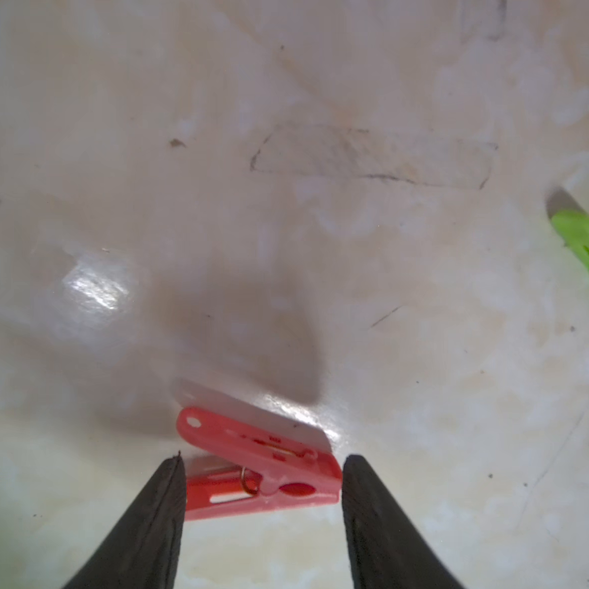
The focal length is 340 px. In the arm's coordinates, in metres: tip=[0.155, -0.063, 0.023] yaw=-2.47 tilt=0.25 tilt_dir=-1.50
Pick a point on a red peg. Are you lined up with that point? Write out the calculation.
Red peg: pixel (216, 432)
Spot straight below the gripper: (255, 471)
Gap right in the picture: about -0.010 m
Gap up in the picture: about 0.011 m
Picture right, in the arm's axes = (cos(yaw), sin(yaw)) = (cos(-2.47), sin(-2.47)) = (-0.783, -0.622)
Picture up, in the arm's axes = (-sin(yaw), cos(yaw)) = (0.622, -0.783)
Move = gap right * picture right + gap up * picture up = -0.010 * (-0.783, -0.622) + 0.011 * (0.622, -0.783) = (0.015, -0.002) m
Goal = tip + move = (0.155, -0.063) + (0.015, -0.002) = (0.170, -0.065) m
Distance to move = sqrt(0.015^2 + (-0.002)^2) = 0.015 m
Lined up (within 0.02 m)? 0.015 < 0.02, so yes
